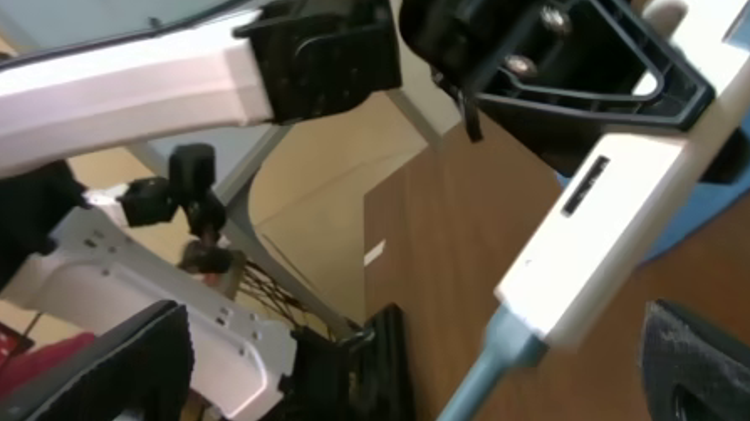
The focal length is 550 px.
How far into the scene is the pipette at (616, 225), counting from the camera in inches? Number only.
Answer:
6.9
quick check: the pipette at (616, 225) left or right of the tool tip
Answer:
right
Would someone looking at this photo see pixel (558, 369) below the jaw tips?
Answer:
yes
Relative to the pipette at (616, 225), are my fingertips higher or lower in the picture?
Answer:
lower
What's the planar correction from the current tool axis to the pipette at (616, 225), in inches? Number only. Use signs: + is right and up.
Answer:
[2.5, -1.4]
